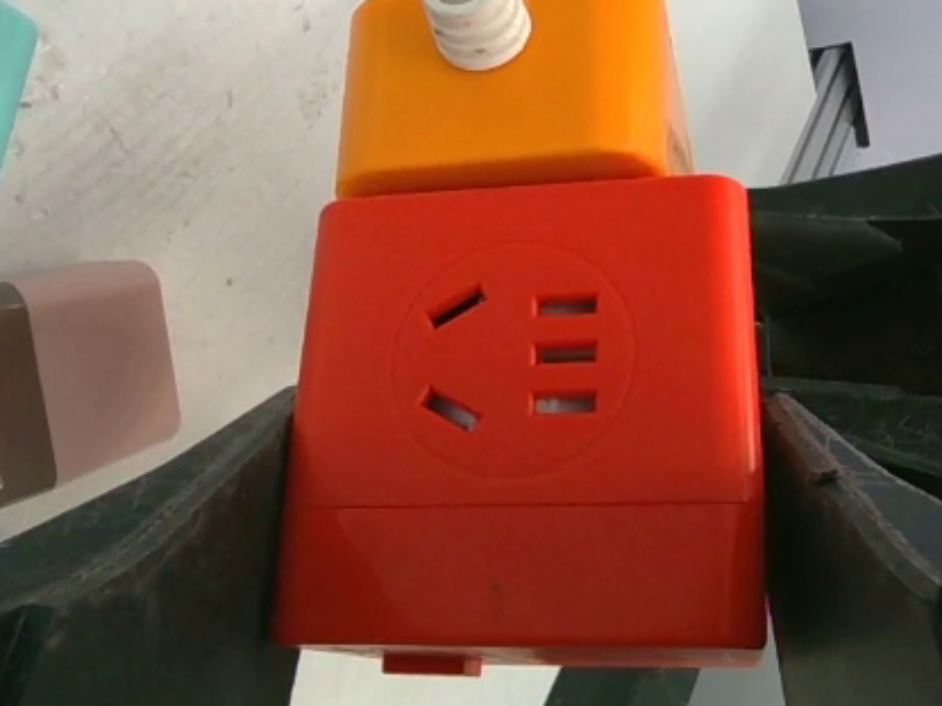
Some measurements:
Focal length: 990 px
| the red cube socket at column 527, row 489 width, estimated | 57 millimetres |
